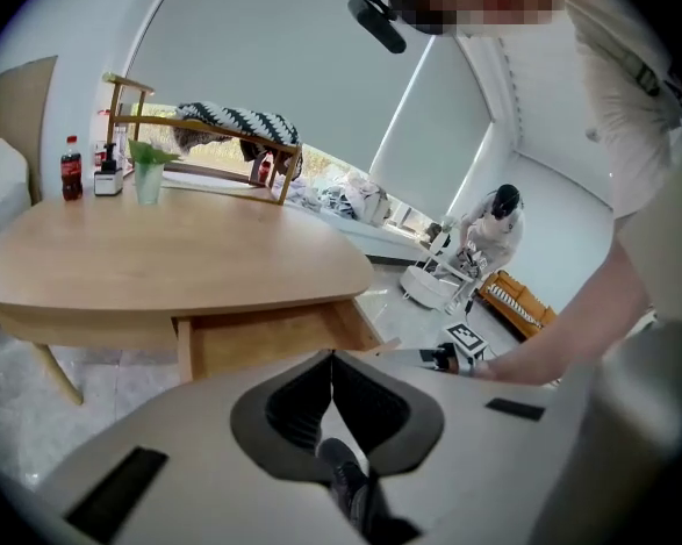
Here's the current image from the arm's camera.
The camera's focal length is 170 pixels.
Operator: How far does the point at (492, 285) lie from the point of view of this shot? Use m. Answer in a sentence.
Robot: Relative to the camera, the point at (492, 285) sits at a depth of 2.188 m.
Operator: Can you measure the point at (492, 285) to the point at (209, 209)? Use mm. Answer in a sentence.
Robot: distance from the point at (492, 285) to the point at (209, 209) is roughly 3191 mm
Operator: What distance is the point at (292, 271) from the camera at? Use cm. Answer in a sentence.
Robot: Looking through the camera, the point at (292, 271) is about 29.6 cm away.
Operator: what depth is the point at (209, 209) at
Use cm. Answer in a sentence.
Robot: The point at (209, 209) is at a depth of 36.7 cm.
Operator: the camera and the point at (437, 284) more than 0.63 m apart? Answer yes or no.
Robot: yes
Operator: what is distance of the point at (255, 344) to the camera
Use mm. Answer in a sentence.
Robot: Relative to the camera, the point at (255, 344) sits at a depth of 260 mm.
